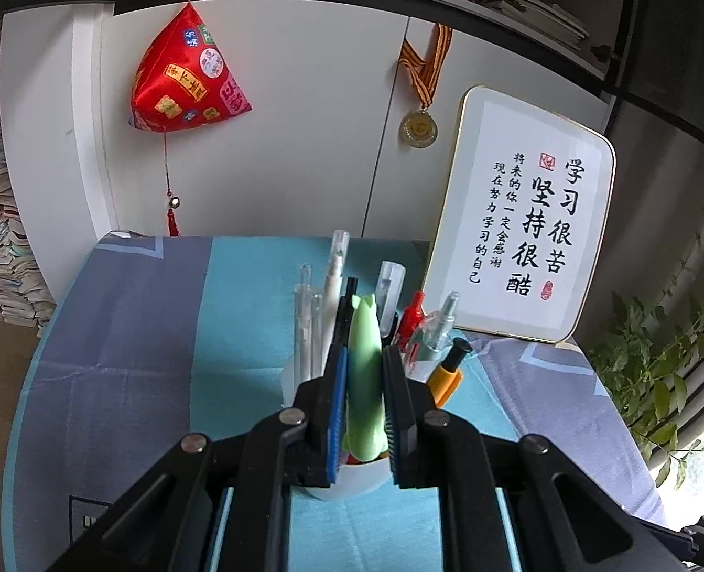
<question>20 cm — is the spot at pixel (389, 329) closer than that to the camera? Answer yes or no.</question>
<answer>Yes.</answer>
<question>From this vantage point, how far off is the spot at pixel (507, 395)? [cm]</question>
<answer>25.2 cm.</answer>
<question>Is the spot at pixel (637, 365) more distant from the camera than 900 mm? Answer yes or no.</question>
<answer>No.</answer>
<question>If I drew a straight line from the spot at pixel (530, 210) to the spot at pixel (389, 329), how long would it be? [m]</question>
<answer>0.218 m.</answer>
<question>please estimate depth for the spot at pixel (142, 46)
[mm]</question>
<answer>318 mm.</answer>
